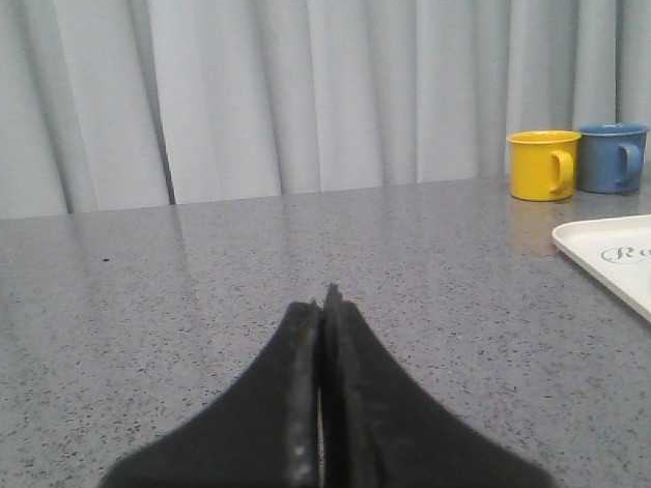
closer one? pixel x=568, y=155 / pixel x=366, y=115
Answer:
pixel x=568, y=155
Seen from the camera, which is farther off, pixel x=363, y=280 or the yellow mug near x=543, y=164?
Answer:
yellow mug near x=543, y=164
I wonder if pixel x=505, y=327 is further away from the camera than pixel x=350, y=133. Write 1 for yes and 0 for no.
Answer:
0
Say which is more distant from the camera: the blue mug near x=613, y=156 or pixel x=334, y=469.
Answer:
blue mug near x=613, y=156
